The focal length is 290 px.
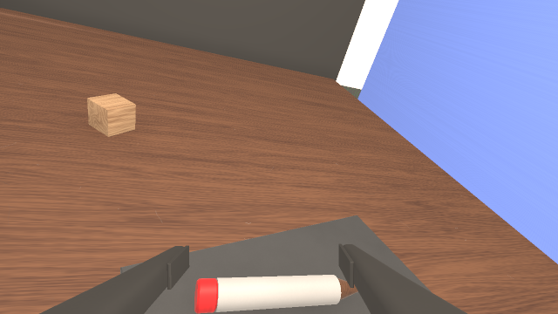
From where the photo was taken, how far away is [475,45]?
640 mm

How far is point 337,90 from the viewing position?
84.5 cm

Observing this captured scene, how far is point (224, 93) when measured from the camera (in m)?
0.57

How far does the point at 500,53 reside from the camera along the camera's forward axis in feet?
1.93

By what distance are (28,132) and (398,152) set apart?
0.55 meters

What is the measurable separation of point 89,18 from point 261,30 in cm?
43.1

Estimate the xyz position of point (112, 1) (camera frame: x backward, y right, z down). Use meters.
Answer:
(-0.711, -0.406, -0.380)

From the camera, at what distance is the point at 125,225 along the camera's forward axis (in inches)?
9.57

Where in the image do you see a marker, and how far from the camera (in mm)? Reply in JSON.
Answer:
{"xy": [268, 292], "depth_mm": 158}

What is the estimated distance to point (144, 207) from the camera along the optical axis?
266 millimetres

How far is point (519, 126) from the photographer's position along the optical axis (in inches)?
21.37

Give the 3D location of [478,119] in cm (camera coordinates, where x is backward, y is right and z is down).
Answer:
(-61.8, 42.3, -7.9)

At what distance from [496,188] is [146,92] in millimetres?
672

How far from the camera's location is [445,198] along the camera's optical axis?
1.440 feet

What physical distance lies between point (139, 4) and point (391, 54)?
72.1 centimetres

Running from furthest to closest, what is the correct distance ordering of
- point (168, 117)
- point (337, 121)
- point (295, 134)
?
point (337, 121) → point (295, 134) → point (168, 117)

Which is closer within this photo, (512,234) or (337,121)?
(512,234)

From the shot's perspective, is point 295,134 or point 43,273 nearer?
point 43,273

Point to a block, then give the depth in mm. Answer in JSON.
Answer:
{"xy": [112, 114], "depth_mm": 335}
